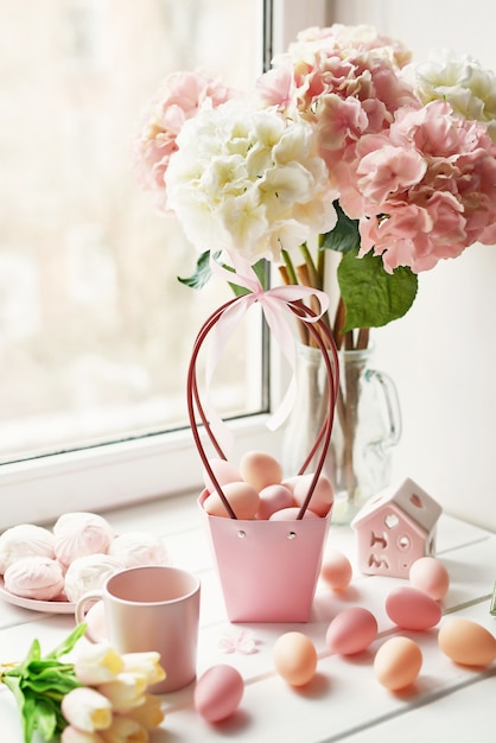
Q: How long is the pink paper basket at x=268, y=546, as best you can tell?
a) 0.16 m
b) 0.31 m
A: b
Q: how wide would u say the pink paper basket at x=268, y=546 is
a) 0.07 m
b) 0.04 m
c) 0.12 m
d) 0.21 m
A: c
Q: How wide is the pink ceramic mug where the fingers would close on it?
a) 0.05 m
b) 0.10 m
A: b
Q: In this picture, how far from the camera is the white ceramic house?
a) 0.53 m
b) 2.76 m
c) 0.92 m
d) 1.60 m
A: d
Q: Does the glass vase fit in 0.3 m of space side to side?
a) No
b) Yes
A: b
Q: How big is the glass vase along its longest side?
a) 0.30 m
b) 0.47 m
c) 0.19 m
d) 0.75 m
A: c
